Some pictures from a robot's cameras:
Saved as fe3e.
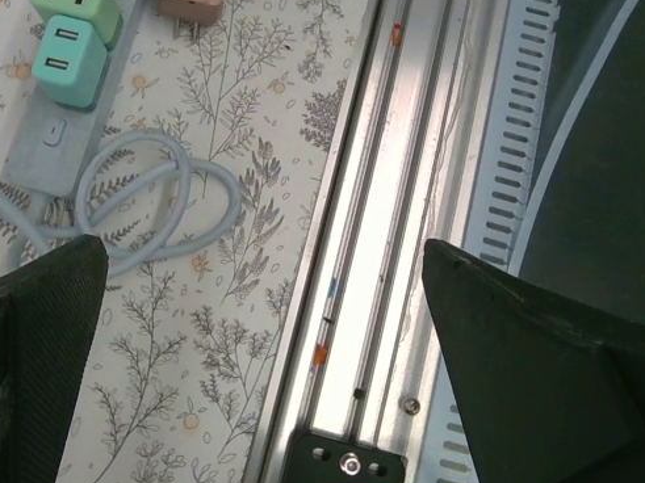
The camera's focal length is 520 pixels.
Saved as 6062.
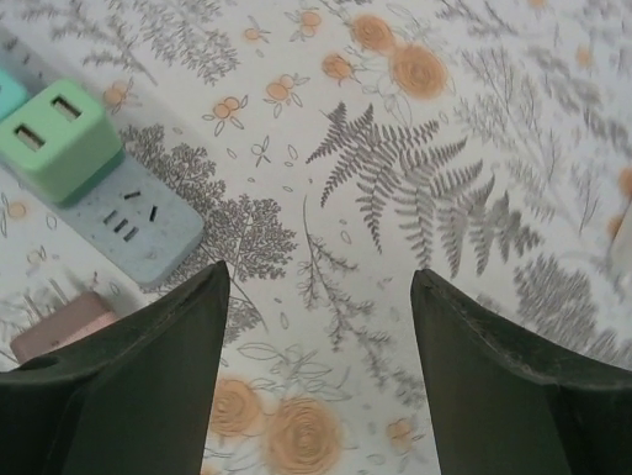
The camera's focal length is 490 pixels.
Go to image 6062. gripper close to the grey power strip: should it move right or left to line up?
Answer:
left
